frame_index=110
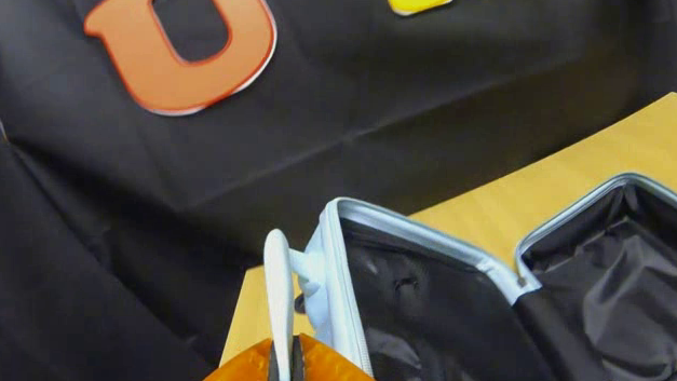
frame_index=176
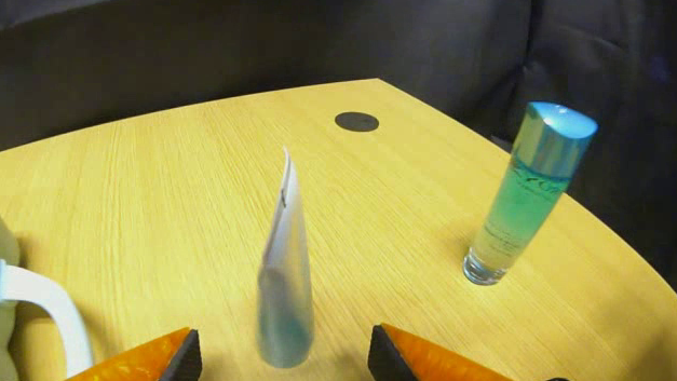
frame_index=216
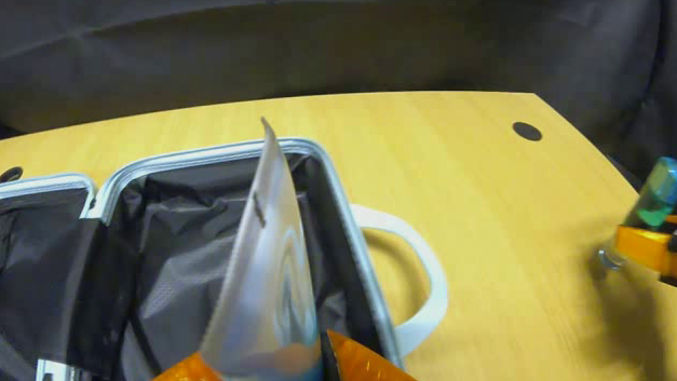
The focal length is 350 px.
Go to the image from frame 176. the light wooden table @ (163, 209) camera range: 0.251m
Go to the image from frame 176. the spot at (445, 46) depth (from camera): 0.518m
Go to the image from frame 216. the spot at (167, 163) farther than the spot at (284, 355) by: 0.217m
